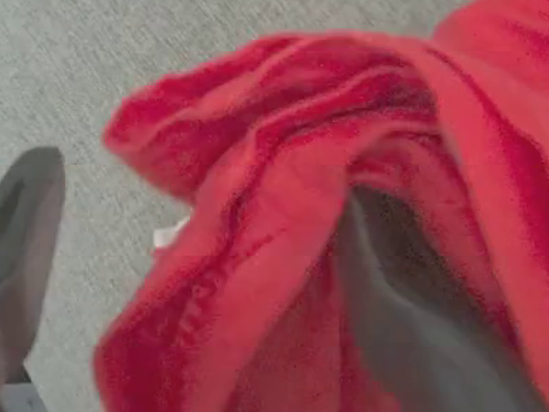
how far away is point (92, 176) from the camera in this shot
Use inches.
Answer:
7.9 inches
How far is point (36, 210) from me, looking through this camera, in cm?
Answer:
8.7 centimeters
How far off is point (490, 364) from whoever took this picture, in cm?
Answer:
7.6 centimeters
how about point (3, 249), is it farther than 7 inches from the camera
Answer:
no
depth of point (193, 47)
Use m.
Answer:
0.184 meters
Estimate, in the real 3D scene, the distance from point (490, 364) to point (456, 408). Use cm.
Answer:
0.6 centimeters
